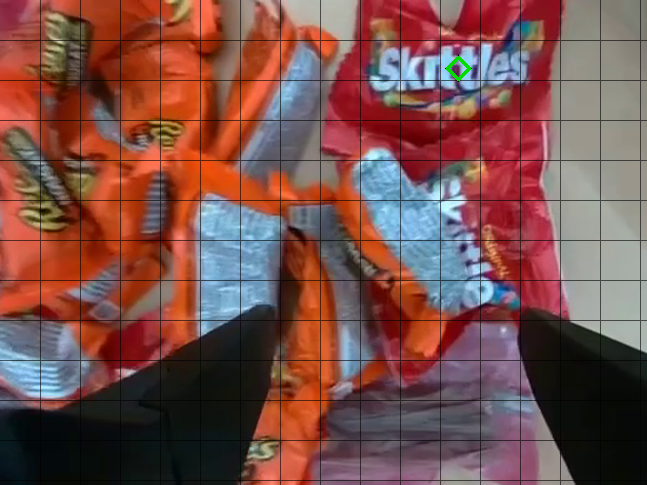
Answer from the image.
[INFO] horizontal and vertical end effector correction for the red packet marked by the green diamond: Right 20 mm; up 60 mm.
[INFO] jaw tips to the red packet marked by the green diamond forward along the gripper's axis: 52 mm.
